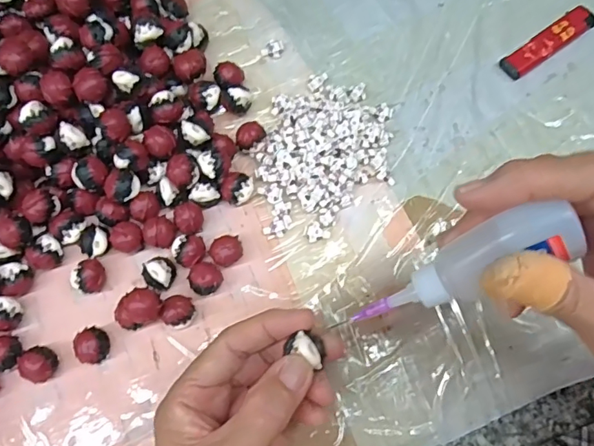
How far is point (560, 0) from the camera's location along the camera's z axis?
36.3 centimetres

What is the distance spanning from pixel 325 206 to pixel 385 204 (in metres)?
0.040

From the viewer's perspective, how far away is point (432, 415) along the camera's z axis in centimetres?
28.0

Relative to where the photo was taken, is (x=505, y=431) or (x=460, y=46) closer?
(x=505, y=431)

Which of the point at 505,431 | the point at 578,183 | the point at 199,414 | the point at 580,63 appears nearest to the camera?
the point at 578,183

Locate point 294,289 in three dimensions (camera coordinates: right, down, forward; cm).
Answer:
(-0.2, 4.1, 29.8)

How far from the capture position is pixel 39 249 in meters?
0.292

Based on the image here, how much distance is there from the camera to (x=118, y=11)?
1.108ft

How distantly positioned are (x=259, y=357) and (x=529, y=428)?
167mm

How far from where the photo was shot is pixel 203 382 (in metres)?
0.229

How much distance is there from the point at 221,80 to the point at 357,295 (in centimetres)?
17.0

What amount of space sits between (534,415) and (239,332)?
186mm

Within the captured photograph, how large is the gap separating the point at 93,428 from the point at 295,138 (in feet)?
0.687

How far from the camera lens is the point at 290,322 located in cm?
23.2

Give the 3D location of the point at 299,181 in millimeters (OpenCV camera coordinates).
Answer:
(1, -26, 309)

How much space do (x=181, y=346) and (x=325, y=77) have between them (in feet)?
0.669

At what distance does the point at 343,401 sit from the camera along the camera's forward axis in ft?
0.921

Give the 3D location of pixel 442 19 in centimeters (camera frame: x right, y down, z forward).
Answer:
(10.8, -15.1, 36.1)

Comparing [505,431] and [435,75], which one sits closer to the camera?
[505,431]

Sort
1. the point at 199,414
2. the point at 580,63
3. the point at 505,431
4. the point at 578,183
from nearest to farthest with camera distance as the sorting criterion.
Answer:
1. the point at 578,183
2. the point at 199,414
3. the point at 505,431
4. the point at 580,63

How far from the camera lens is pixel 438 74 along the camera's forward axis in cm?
34.7

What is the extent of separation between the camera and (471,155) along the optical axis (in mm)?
327

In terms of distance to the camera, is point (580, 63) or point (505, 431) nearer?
point (505, 431)
